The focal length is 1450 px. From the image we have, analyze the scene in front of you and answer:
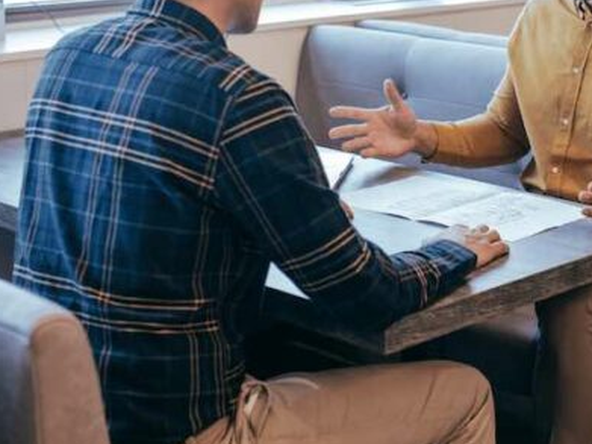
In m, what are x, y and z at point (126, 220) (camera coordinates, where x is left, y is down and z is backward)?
(0.19, 0.00, -1.66)

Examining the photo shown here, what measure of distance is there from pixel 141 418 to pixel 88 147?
1.04 feet

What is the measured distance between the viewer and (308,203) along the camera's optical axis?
167 centimetres

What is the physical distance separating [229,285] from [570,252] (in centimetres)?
53

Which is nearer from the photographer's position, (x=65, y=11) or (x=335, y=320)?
(x=335, y=320)

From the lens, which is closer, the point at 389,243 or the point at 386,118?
the point at 389,243

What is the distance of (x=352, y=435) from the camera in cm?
184

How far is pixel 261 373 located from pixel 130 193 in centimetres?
83

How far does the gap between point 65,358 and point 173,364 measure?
0.33 m

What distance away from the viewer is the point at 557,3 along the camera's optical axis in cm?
257

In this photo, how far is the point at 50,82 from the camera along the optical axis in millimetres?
1777

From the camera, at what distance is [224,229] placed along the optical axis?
1694mm

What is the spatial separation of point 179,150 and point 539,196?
0.85 meters

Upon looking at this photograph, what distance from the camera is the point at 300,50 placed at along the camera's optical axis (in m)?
3.38

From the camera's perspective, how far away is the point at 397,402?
189 cm

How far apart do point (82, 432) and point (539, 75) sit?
1356mm

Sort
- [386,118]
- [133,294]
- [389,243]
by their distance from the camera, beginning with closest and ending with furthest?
[133,294]
[389,243]
[386,118]

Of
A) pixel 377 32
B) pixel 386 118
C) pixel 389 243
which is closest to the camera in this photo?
pixel 389 243

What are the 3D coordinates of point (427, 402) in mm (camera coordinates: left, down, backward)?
(-173, 237, -1908)

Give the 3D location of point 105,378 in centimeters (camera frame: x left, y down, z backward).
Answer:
(22, 18, -169)

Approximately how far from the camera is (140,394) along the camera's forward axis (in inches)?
66.7

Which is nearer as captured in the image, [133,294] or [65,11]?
[133,294]

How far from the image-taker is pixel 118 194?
5.46 ft
